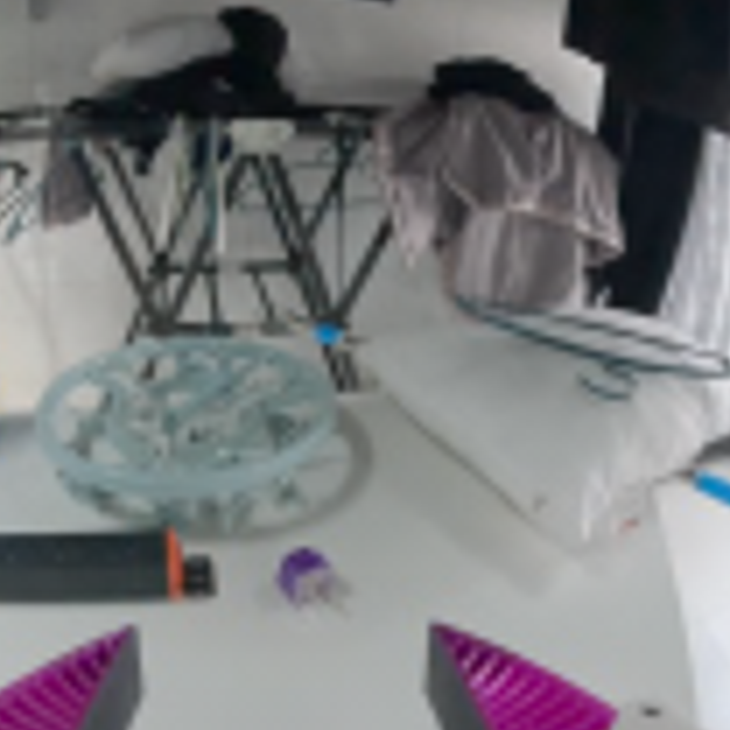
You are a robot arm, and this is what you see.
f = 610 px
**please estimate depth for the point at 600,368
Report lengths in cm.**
64.0 cm, roughly.

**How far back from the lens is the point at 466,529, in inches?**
About 23.5 in from the camera.

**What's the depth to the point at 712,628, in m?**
Estimated at 1.505 m.

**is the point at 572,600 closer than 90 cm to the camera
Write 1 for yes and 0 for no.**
1

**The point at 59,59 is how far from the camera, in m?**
Approximately 1.330 m.

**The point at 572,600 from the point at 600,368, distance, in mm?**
Best guess: 251 mm.

